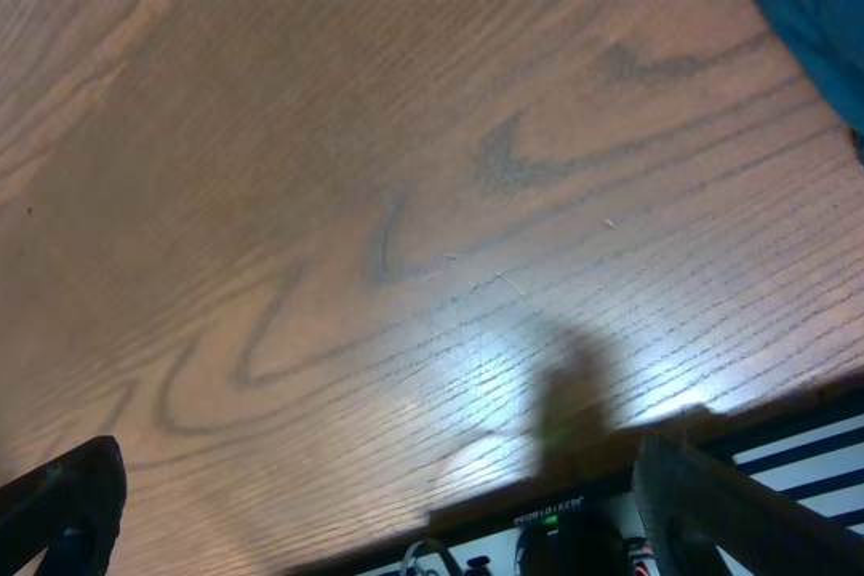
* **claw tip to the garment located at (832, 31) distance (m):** 0.27
